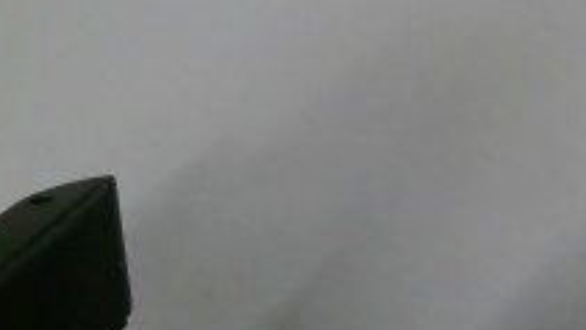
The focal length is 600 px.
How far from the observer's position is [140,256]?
0.135m

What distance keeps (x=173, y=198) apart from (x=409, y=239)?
53mm

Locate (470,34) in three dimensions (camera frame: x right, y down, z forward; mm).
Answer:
(43, -31, 142)

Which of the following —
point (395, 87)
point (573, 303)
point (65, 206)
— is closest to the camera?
point (65, 206)

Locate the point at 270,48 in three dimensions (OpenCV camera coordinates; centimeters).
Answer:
(-0.5, -2.8, 15.0)

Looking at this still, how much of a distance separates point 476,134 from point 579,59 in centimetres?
3.1

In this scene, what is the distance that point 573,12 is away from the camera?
139 millimetres

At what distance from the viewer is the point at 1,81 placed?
6.29 inches

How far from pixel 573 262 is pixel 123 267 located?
8.6 centimetres

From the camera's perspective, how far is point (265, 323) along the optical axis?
0.409ft

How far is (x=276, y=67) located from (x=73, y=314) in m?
0.082

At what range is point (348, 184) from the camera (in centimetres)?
13.3

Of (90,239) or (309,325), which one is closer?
(90,239)

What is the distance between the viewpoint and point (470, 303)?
118 millimetres

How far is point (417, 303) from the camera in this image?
120 mm

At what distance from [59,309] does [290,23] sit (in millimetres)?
95

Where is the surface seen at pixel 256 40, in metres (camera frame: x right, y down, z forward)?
(-0.008, -0.030, 0.151)

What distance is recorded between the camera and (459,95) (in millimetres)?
136

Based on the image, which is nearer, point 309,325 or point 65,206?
point 65,206

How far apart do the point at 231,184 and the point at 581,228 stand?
7.7 centimetres

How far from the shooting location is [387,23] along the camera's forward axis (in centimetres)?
14.7

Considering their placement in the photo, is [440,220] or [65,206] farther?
[440,220]

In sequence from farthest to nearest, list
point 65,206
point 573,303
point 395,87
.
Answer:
point 395,87
point 573,303
point 65,206
